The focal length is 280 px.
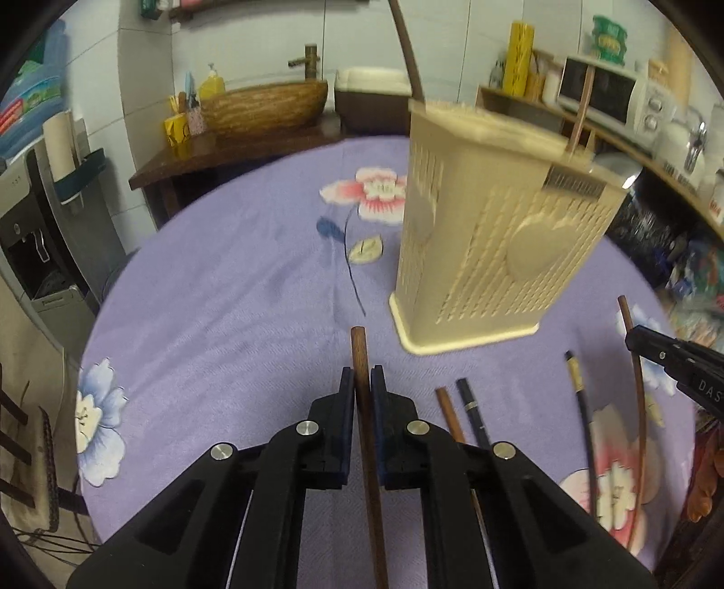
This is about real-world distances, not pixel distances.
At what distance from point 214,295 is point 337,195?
0.675 ft

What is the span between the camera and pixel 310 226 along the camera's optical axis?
0.963 feet

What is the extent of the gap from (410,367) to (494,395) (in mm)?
66

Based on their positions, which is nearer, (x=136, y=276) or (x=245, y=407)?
(x=245, y=407)

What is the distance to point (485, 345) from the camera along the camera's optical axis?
0.205 meters

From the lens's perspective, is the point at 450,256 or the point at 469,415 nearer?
the point at 450,256

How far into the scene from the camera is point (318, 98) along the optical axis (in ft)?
1.953

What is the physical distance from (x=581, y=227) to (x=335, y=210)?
26.3 centimetres

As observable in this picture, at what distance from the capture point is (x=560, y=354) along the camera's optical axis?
0.200 meters

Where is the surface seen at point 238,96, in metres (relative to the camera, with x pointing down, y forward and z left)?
(-0.497, 0.478, 0.298)

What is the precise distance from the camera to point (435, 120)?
0.315 feet

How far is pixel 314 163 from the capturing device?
0.409 metres

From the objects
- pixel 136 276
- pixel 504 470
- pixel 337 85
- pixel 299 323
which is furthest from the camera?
pixel 337 85

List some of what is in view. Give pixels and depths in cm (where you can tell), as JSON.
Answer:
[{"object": "brown chopstick", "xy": [362, 357]}, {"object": "cloth", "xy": [226, 317], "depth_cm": 20.7}]

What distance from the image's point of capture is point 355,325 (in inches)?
8.30

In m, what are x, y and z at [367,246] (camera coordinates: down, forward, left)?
(-0.058, 0.275, -0.004)

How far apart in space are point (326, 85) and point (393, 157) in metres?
0.408

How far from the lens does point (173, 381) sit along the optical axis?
0.540ft
